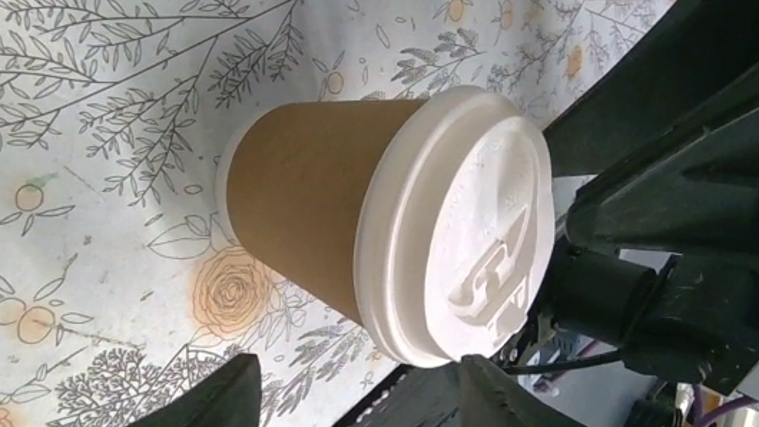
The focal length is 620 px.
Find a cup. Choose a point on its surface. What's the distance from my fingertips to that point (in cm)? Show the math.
Where the fingertips would meet: at (361, 359), depth ≈ 14.9 cm
Cup: at (387, 195), depth ≈ 16.3 cm
Ahead = object depth - fingertip depth = 16.3 - 14.9 = 1.4 cm
Right of the fingertips ≈ 0.6 cm
Down from the fingertips ≈ -4.1 cm
Straight-line distance = √(ahead² + right² + down²) = √(1.4² + 0.6² + (-4.1)²) = 4.4 cm
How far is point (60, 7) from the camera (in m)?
0.179
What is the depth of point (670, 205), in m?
0.179
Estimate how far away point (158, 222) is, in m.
0.222
